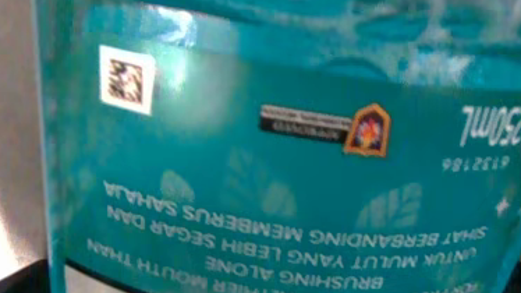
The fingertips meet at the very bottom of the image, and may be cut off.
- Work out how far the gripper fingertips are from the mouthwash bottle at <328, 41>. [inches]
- Approximately 2.5 inches
